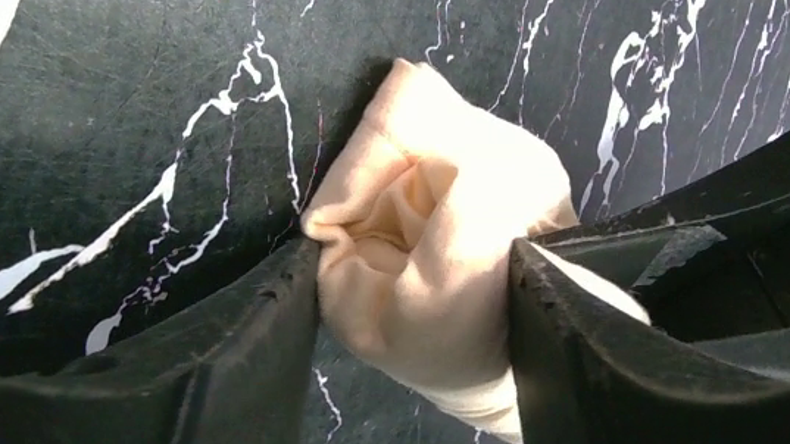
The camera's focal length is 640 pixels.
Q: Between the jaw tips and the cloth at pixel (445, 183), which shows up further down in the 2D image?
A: the jaw tips
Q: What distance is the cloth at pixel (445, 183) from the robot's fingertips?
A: 1.9 centimetres
